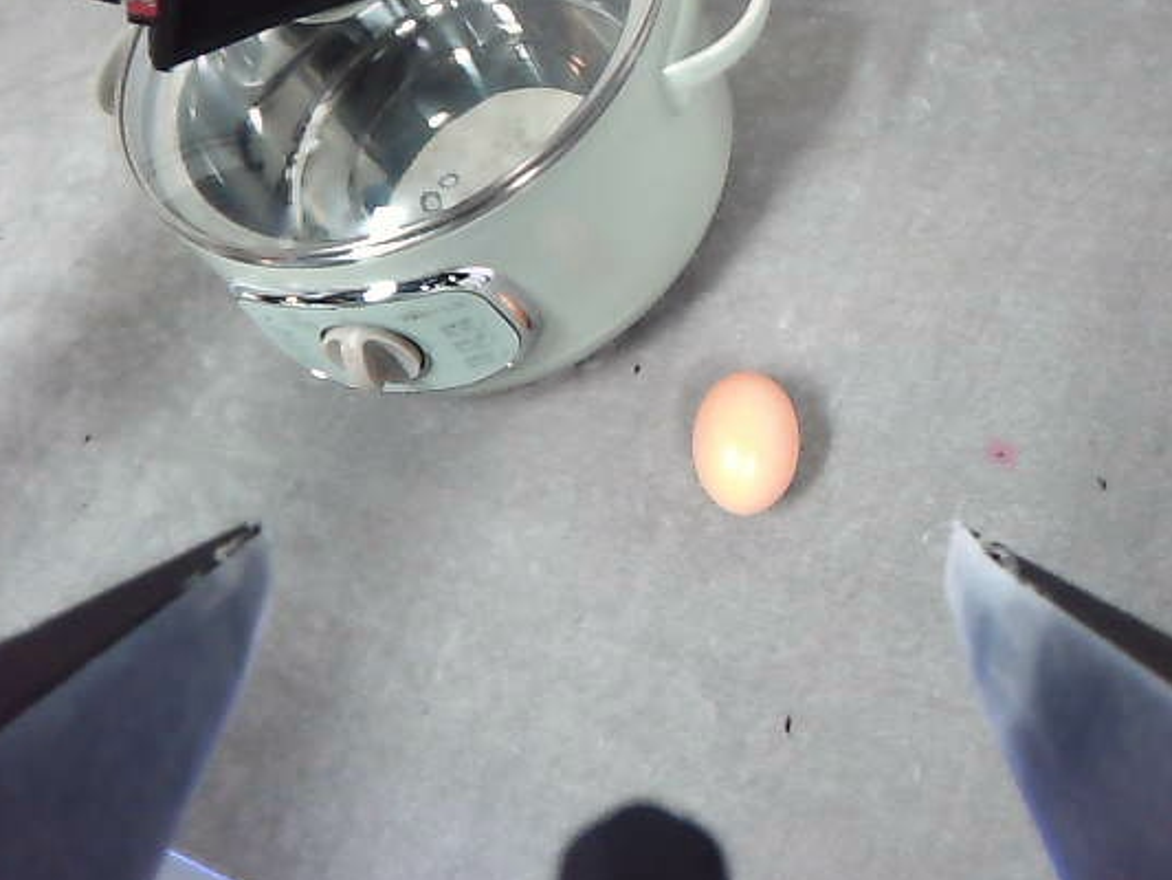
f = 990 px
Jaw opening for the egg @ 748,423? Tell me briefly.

To fit around the egg @ 748,423, the fingers should spread 1.6 in.

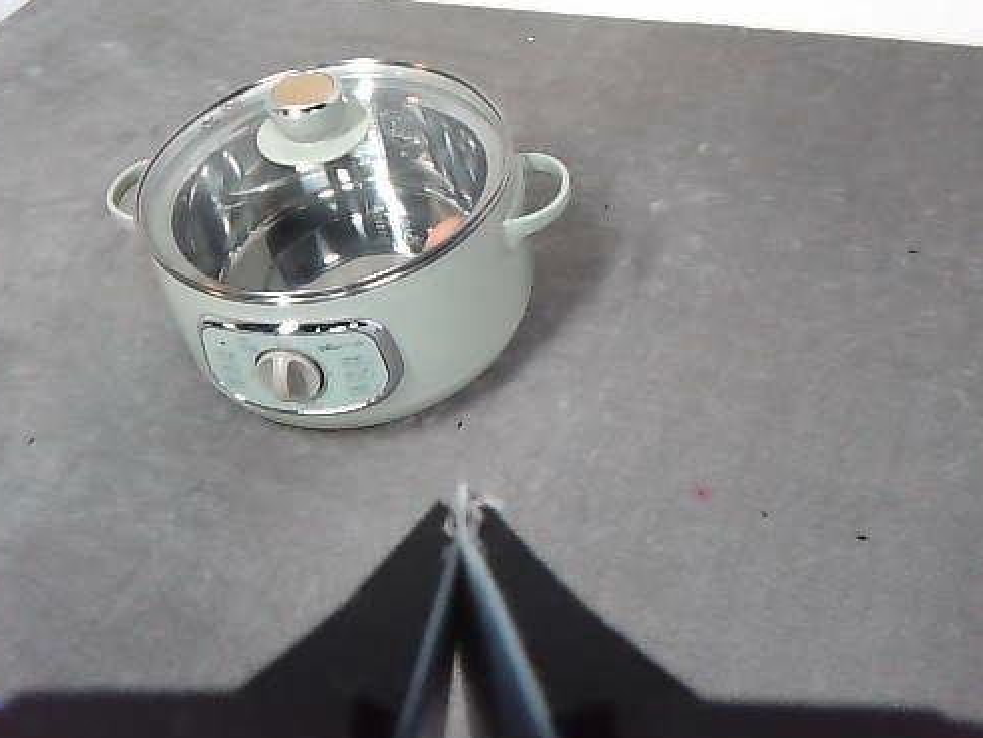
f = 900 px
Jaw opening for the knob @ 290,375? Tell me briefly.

To fit around the knob @ 290,375, the fingers should spread 1.5 in.

